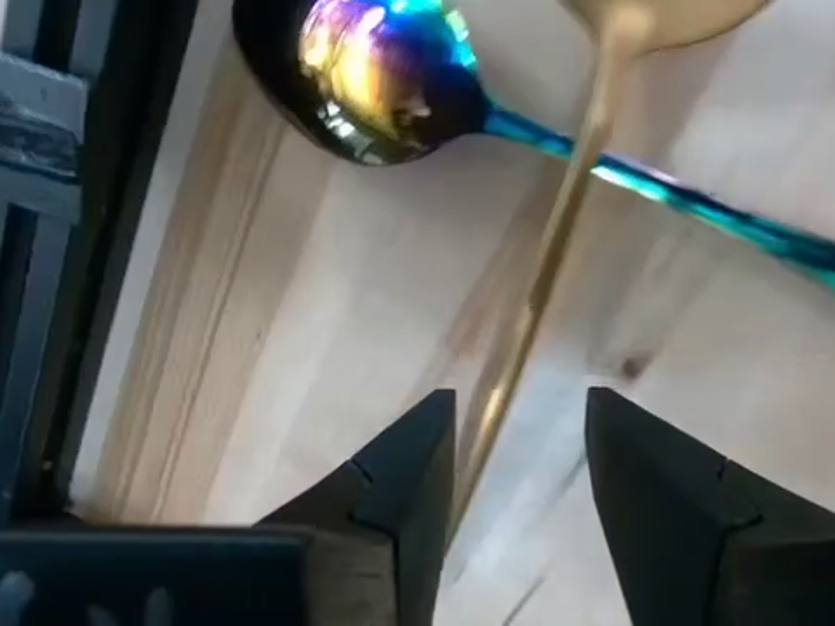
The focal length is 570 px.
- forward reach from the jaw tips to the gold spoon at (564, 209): 0.011 metres
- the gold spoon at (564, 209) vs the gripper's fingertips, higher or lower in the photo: Higher
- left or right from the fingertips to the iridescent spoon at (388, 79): Left
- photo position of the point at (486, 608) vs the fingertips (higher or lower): Lower
